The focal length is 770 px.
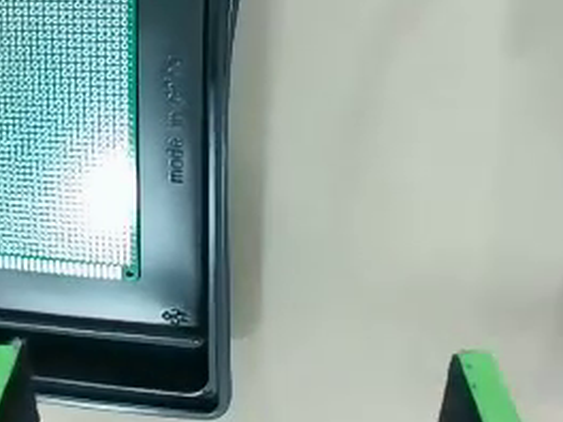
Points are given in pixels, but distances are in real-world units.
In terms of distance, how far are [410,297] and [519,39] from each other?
0.327 feet

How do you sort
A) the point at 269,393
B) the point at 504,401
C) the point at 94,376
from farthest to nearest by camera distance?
the point at 269,393
the point at 94,376
the point at 504,401

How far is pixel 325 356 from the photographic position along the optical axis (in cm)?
28.7

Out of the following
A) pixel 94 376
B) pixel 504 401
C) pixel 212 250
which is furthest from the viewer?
pixel 94 376

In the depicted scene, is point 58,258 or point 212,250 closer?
point 212,250

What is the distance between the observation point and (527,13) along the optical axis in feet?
0.752

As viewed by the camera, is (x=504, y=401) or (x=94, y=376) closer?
(x=504, y=401)

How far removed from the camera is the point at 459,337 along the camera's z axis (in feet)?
0.925

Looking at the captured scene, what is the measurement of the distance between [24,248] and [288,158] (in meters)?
0.103

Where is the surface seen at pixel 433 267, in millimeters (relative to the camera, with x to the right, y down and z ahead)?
(54, 20, 269)

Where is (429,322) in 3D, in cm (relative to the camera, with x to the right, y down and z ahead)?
(5.5, 4.2, 27.9)

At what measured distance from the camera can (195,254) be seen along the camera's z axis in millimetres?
267

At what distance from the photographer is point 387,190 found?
10.11 inches

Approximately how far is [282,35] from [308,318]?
10.5 cm

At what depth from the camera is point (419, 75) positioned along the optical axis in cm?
23.9

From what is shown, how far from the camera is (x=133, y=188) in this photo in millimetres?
258

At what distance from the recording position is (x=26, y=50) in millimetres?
237

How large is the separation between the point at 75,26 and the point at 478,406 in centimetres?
17.6

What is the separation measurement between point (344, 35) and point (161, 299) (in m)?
0.116

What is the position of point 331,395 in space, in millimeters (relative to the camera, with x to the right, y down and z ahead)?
(20, 73, 295)

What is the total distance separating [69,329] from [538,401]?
189 millimetres

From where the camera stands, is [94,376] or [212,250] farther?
[94,376]

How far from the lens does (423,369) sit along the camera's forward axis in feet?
0.947
